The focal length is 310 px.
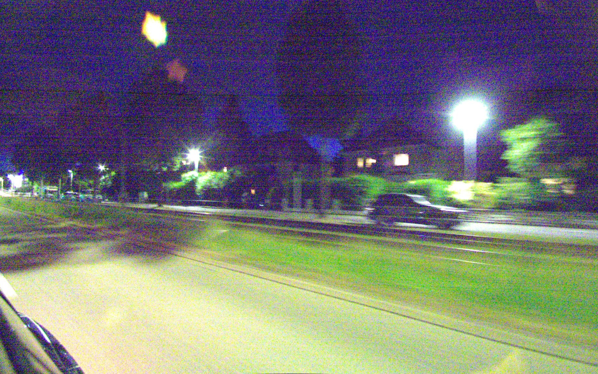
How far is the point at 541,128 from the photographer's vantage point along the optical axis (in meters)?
16.3

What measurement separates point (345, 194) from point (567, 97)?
13783 mm

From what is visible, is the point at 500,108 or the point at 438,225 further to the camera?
the point at 500,108

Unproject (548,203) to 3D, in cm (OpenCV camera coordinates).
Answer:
(1327, 88, 1620)

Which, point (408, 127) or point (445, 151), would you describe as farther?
point (408, 127)

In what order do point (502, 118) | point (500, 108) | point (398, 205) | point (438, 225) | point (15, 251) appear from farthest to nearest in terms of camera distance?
point (502, 118) > point (500, 108) > point (398, 205) > point (438, 225) > point (15, 251)

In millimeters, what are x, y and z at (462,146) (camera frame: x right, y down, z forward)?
(35239, -8131, 64904)

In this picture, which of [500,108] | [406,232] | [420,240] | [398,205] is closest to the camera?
[420,240]

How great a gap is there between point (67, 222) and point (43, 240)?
5702 mm

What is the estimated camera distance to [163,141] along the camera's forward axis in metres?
27.6

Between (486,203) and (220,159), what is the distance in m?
42.5

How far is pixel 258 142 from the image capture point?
51224 mm

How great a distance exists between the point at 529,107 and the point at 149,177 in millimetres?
46314

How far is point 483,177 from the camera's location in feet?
192

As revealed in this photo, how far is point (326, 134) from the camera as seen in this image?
59.5 ft

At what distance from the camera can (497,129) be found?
2069cm

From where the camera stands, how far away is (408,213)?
14523 millimetres

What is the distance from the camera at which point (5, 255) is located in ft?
24.9

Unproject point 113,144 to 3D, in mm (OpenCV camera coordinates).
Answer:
(-24538, -5531, 42191)

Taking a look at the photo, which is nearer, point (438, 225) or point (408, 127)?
point (438, 225)

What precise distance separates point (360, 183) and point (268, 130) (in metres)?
30.5

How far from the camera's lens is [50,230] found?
12941 millimetres

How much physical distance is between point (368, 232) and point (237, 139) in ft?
138
